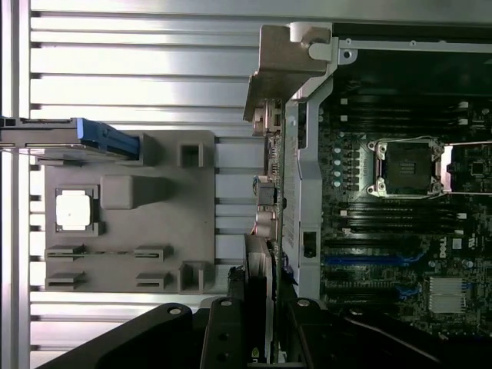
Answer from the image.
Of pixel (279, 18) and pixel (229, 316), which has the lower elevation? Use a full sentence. Of pixel (279, 18) and pixel (229, 316), pixel (279, 18) is lower.
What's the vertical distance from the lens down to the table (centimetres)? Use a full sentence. The camera is 39.6 cm above the table.
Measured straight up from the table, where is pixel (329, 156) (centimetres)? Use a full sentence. Pixel (329, 156) is 1.7 cm above the table.
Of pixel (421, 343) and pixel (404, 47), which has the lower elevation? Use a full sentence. Of pixel (421, 343) and pixel (404, 47), pixel (404, 47) is lower.
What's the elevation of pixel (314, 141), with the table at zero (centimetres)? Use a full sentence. Pixel (314, 141) is 15.3 cm above the table.
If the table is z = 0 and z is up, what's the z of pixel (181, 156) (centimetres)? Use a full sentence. Measured up from the table, pixel (181, 156) is at 4.2 cm.
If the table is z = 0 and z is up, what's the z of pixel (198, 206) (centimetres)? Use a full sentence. Measured up from the table, pixel (198, 206) is at 0.0 cm.
